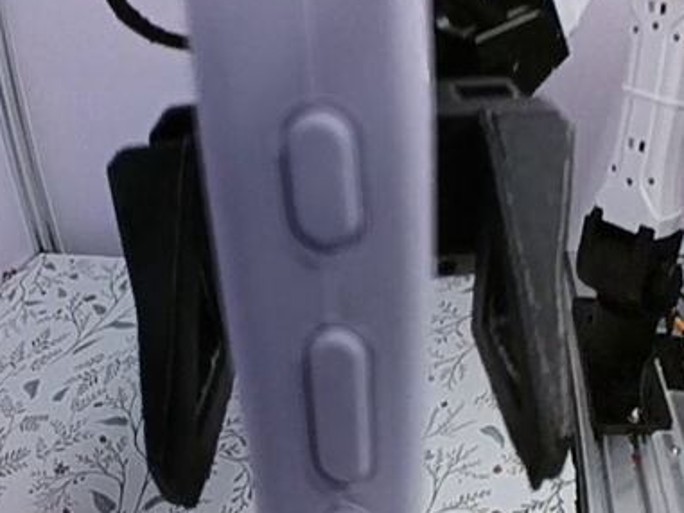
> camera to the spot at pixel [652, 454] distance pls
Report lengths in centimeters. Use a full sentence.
Along the camera's viewing axis, the spot at pixel [652, 454] is 42.3 cm out.
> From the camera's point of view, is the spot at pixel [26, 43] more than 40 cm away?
yes
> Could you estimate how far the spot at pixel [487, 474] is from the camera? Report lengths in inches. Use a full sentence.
The z-distance from the camera to the spot at pixel [487, 474] is 17.0 in.
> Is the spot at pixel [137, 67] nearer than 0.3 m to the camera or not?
no
